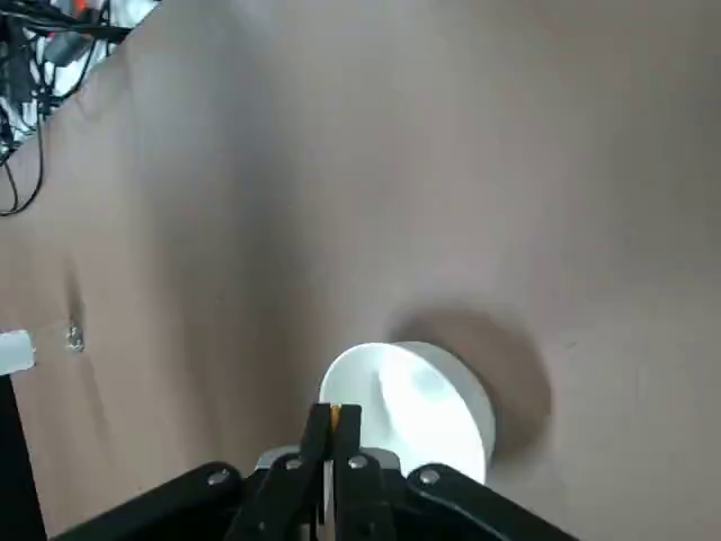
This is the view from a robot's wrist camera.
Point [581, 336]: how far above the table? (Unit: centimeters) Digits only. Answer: 0.0
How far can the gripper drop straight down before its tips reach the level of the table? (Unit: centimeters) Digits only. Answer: 13.9
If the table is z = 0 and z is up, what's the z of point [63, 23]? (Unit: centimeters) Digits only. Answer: 3.9
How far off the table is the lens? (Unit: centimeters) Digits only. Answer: 24.7
